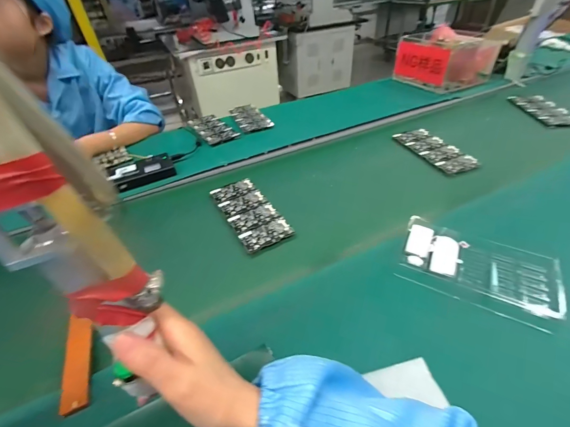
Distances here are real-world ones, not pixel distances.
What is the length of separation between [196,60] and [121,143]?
1625mm

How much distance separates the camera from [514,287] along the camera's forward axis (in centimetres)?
42.0

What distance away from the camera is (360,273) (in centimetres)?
52.2

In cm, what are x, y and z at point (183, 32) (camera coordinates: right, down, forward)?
(-85.3, -152.6, 237.7)

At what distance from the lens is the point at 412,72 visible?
111.9 centimetres

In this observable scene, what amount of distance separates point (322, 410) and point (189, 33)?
286.6cm

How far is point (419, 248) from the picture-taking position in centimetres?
47.8

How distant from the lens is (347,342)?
1.648 feet

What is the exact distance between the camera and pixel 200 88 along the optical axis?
233.7 cm

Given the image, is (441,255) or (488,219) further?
(488,219)

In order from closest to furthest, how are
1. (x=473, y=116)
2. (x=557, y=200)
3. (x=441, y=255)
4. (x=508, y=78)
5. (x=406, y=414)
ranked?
(x=406, y=414)
(x=441, y=255)
(x=557, y=200)
(x=473, y=116)
(x=508, y=78)

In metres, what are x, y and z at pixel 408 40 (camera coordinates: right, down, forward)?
(0.464, -0.650, 1.058)

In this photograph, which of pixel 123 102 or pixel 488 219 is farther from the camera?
pixel 123 102

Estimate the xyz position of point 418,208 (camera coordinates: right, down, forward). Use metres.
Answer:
(0.307, -0.011, 0.646)

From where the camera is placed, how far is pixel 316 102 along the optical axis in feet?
3.470

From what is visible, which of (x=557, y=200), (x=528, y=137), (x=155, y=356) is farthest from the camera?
(x=528, y=137)

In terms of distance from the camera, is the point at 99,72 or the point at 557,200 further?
the point at 99,72

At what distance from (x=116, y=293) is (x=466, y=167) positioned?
2.507ft

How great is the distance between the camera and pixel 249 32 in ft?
7.333

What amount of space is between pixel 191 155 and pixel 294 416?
719mm

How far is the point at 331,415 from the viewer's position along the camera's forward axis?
22.4cm

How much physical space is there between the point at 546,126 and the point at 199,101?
2.288 m

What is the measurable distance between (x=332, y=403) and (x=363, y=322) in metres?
0.301
